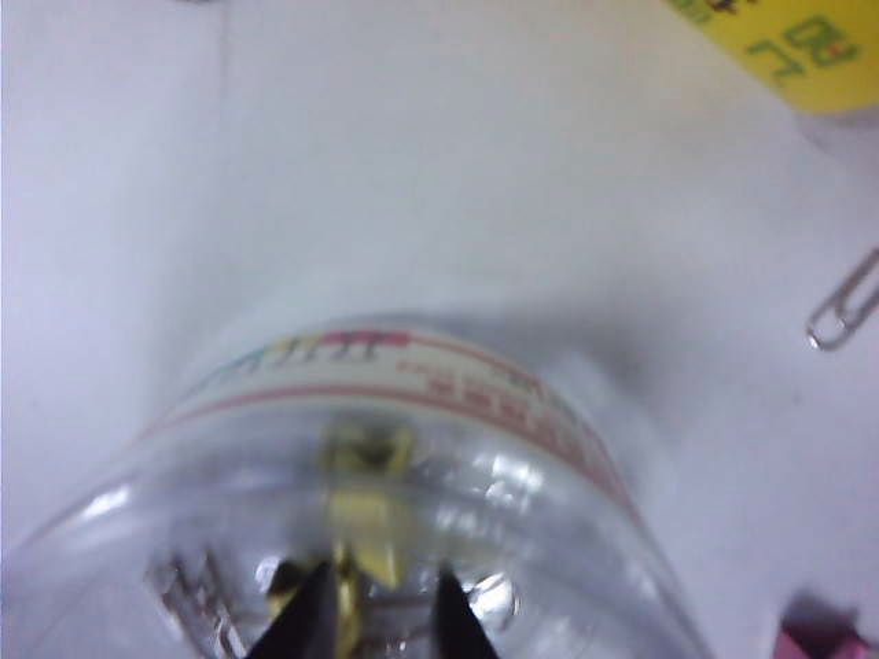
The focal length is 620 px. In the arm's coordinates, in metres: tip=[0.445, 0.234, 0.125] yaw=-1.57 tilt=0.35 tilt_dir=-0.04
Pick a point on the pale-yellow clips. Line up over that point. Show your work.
Pale-yellow clips: at (360, 529)
Spot straight below the gripper: (400, 499)
Offset right in the image ≈ -0.008 m
Offset up in the image ≈ -0.007 m
Image right, in the arm's axes = (cos(yaw), sin(yaw)) = (cos(-1.57), sin(-1.57)) = (0.001, -1.000)
Image up, in the arm's axes = (-sin(yaw), cos(yaw)) = (1.000, 0.001)
Move = offset right · image right + offset up · image up = -0.008 · (0.001, -1.000) + (-0.007) · (1.000, 0.001) = (-0.007, 0.008) m
Target = tip + move = (0.445, 0.234) + (-0.007, 0.008) = (0.438, 0.242) m
Distance to move = √((-0.007)² + 0.008²) = 0.011 m
Lined up before the move (within 0.02 m)? 0.011 < 0.02, so yes
